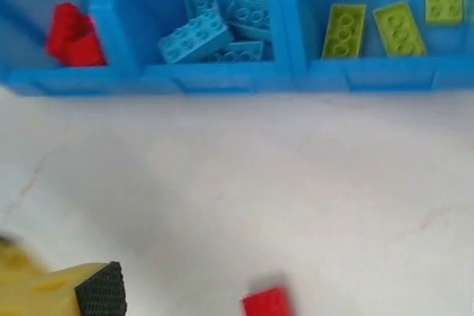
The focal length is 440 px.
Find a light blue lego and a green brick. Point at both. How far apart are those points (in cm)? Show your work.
Light blue lego: pixel (204, 35), depth ~ 40.3 cm
Green brick: pixel (400, 33), depth ~ 40.1 cm
Offset across the image ~ 17.8 cm
Depth offset = 40.3 - 40.1 = 0.2 cm
Straight-line distance = sqrt(offset across the image**2 + depth offset**2) = sqrt(17.8**2 + 0.2**2) = 17.8 cm
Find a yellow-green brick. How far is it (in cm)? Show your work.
Pixel: (347, 18)
Opposite edges: (327, 29), (362, 34)
Span in pixels = sqrt((362 - 327)**2 + (34 - 29)**2) = 35 px
Actual span ~ 3.2 cm
Distance from the camera = focal length * actual span / span in pixels = 440 * 3.2 / 35 = 40.2 cm
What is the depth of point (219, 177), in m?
0.40
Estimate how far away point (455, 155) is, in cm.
35.7
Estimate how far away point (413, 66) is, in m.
0.34
